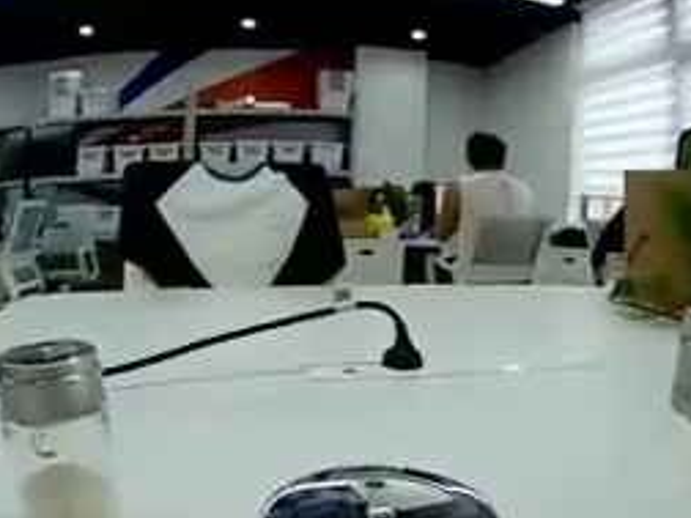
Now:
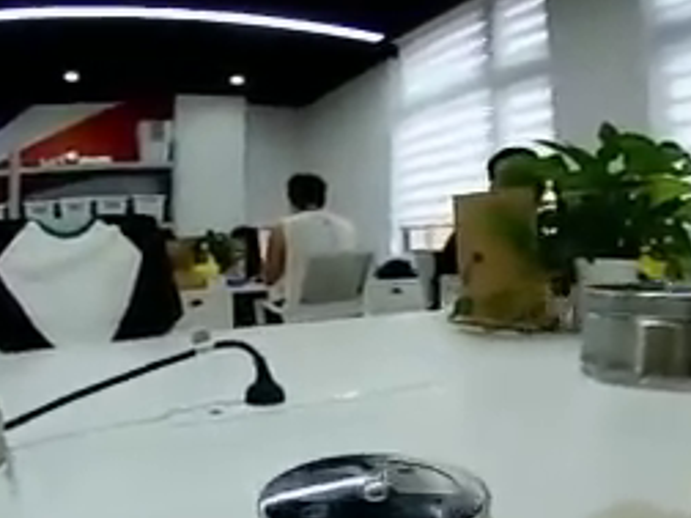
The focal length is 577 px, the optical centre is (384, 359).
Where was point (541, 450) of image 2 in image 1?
[665, 456]
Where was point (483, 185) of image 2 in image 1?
[663, 160]
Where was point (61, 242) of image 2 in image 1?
[227, 186]
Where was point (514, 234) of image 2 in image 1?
[681, 218]
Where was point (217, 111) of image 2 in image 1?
[399, 64]
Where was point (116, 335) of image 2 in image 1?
[275, 280]
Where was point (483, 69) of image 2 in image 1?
[665, 42]
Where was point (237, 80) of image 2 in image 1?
[418, 35]
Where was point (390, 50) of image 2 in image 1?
[572, 15]
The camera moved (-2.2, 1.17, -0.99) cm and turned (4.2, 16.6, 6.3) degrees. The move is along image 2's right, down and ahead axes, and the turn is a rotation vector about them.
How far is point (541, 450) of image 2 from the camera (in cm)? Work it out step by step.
Same point in image 1: (665, 456)
Lens distortion: too large to triangulate
Depth by eye ≈ 37.9 cm
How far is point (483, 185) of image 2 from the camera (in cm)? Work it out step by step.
Same point in image 1: (663, 160)
Lens distortion: too large to triangulate
Depth by eye ≈ 354.0 cm
